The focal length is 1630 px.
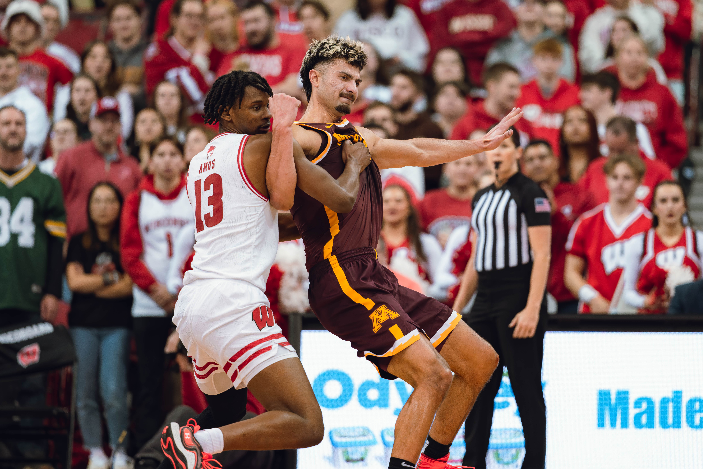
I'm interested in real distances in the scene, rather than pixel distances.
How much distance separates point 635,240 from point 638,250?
0.43 feet

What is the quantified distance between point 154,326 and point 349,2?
423 inches

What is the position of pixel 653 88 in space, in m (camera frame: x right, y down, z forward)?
(3.42, -1.66, 18.45)

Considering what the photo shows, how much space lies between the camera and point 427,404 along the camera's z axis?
327 inches

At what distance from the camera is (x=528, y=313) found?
35.1 ft

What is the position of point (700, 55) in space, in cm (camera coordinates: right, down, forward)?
(451, -232, 2103)

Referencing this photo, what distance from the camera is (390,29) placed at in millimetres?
20875

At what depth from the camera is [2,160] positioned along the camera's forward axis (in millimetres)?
14820

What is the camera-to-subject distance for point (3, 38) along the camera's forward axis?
896 inches

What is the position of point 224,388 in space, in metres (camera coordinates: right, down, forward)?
(-0.69, 0.84, 8.84)

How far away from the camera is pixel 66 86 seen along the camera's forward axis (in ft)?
64.6

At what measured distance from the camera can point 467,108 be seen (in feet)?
60.1

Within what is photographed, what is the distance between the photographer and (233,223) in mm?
8352

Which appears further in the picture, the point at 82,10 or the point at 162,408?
the point at 82,10

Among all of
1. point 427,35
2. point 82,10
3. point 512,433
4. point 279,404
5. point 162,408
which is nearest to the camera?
point 279,404

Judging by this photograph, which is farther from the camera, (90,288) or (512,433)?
(90,288)

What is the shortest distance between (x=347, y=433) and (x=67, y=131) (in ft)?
23.7

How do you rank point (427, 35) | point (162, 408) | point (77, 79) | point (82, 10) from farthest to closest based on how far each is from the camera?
point (82, 10), point (427, 35), point (77, 79), point (162, 408)

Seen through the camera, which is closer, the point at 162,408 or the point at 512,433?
the point at 512,433

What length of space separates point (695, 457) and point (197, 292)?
4539mm

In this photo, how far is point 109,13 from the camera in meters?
23.5

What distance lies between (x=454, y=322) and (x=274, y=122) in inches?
65.4

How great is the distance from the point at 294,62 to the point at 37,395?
6503 millimetres
